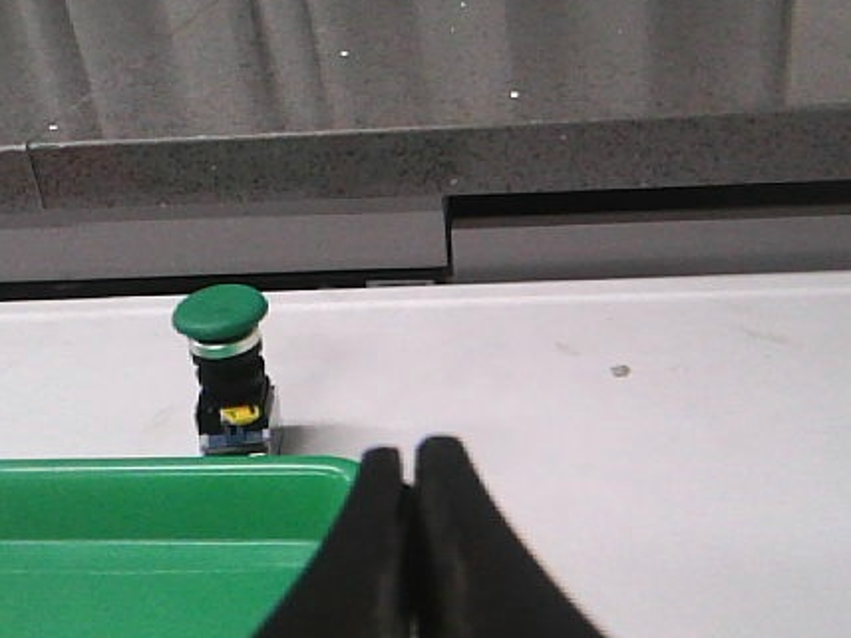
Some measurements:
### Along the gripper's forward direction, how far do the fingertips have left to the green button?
25.7 cm

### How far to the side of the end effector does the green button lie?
7.7 cm to the left

